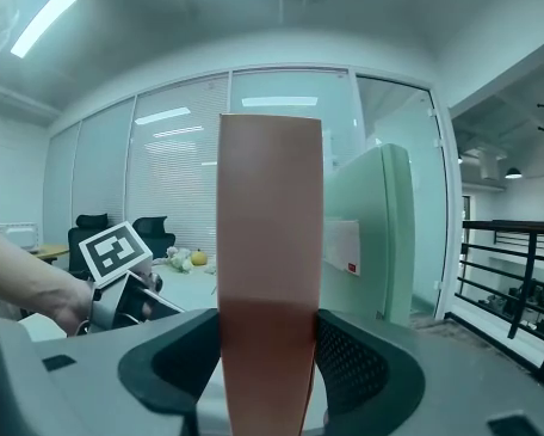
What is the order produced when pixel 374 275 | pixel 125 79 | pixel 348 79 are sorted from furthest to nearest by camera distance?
pixel 125 79, pixel 348 79, pixel 374 275

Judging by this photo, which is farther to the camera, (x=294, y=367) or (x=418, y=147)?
(x=418, y=147)

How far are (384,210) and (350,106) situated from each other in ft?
5.53

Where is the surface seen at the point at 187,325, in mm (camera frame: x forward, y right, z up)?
(66, -36, -46)

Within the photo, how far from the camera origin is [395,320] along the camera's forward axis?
0.13m

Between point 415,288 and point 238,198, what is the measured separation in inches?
92.87

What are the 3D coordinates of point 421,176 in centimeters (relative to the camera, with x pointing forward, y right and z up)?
(156.9, 157.0, 44.4)

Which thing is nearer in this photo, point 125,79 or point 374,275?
point 374,275

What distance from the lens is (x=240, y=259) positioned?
87mm

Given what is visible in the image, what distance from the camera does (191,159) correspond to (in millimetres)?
1455

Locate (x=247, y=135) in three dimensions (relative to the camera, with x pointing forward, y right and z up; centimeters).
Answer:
(8.6, -1.2, 4.1)

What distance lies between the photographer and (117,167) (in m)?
1.52

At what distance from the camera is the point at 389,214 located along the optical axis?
0.436 ft

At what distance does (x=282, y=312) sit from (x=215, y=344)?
0.04 meters

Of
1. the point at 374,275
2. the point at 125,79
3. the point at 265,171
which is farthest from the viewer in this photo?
the point at 125,79

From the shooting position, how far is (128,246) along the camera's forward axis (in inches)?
6.36

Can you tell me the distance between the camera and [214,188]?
1.44m

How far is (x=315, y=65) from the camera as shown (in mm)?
1368

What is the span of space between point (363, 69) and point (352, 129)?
69.4cm

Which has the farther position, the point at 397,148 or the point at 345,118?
the point at 345,118

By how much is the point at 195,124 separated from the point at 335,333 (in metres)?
1.80

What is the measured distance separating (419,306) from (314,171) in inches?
92.62

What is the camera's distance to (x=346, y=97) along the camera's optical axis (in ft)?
4.53
